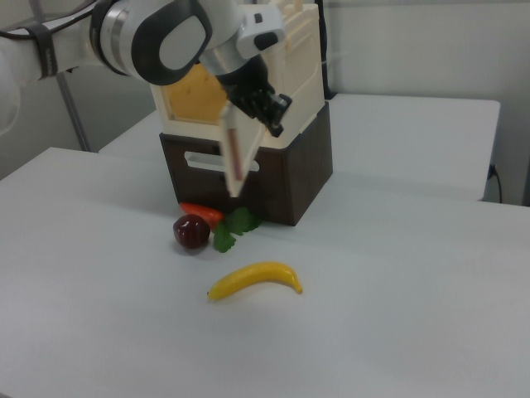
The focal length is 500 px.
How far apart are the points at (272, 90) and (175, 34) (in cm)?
21.1
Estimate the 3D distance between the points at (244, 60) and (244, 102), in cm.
10.5
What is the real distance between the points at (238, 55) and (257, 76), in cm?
5.6
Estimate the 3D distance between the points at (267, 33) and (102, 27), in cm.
21.3
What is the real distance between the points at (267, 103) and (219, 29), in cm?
15.5
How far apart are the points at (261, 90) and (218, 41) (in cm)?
11.6
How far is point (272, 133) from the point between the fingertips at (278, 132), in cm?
1.6
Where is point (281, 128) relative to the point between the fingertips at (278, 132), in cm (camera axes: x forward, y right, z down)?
-1.7, 0.5, -0.5
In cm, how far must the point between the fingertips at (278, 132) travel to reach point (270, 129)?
2.2
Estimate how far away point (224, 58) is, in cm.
68.7
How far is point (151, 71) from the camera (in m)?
0.605
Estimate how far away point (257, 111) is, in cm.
81.9
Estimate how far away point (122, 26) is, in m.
0.600
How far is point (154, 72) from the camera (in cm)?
60.8
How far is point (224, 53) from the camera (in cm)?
68.0
